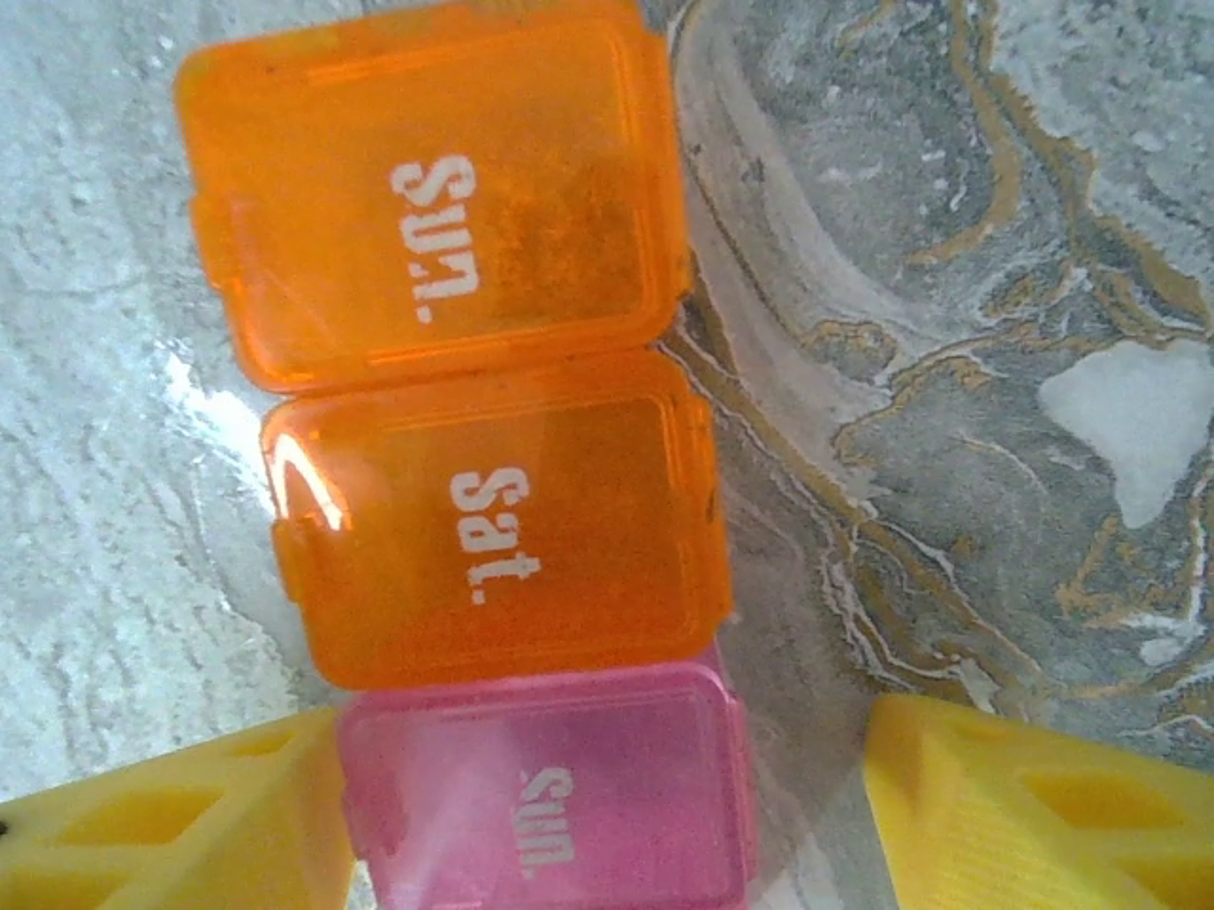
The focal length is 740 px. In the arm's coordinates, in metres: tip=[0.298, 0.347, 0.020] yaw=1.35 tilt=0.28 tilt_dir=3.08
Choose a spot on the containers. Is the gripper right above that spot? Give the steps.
Containers: pixel (475, 399)
Going straight down, the gripper lands at: (617, 736)
Offset right in the picture ≈ -0.010 m
Offset up in the picture ≈ 0.045 m
Picture right, in the arm's axes = (cos(yaw), sin(yaw)) = (cos(1.35), sin(1.35)) = (0.219, 0.976)
Picture up, in the arm's axes = (-sin(yaw), cos(yaw)) = (-0.976, 0.219)
Move = offset right × picture right + offset up × picture up = -0.010 × (0.219, 0.976) + 0.045 × (-0.976, 0.219) = (-0.046, 0.000) m
New position = tip + move = (0.298, 0.347) + (-0.046, 0.000) = (0.252, 0.347) m
Distance to move = √((-0.046)² + 0.000²) = 0.046 m
Lined up (within 0.02 m)? 0.046 ≥ 0.02, so no
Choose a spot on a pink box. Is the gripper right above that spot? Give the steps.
Pink box: pixel (549, 797)
Going straight down, the gripper lands at: (617, 736)
Offset right in the picture ≈ -0.005 m
Offset up in the picture ≈ 0.006 m (measured parallel to the ground, though from here the point appears below the landing spot)
Picture right, in the arm's axes = (cos(yaw), sin(yaw)) = (cos(1.35), sin(1.35)) = (0.219, 0.976)
Picture up, in the arm's axes = (-sin(yaw), cos(yaw)) = (-0.976, 0.219)
Move = offset right × picture right + offset up × picture up = -0.005 × (0.219, 0.976) + 0.006 × (-0.976, 0.219) = (-0.007, -0.004) m
New position = tip + move = (0.298, 0.347) + (-0.007, -0.004) = (0.291, 0.343) m
Distance to move = √((-0.007)² + (-0.004)²) = 0.008 m
Lined up (within 0.02 m)? 0.008 < 0.02, so yes
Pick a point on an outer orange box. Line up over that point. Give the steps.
Outer orange box: pixel (435, 190)
Going straight down, the gripper lands at: (617, 736)
Offset right in the picture ≈ -0.014 m
Offset up in the picture ≈ 0.062 m
Picture right, in the arm's axes = (cos(yaw), sin(yaw)) = (cos(1.35), sin(1.35)) = (0.219, 0.976)
Picture up, in the arm's axes = (-sin(yaw), cos(yaw)) = (-0.976, 0.219)
Move = offset right × picture right + offset up × picture up = -0.014 × (0.219, 0.976) + 0.062 × (-0.976, 0.219) = (-0.064, 0.000) m
New position = tip + move = (0.298, 0.347) + (-0.064, 0.000) = (0.234, 0.347) m
Distance to move = √((-0.064)² + 0.000²) = 0.064 m
Already lined up (within 0.02 m)? 0.064 ≥ 0.02, so no
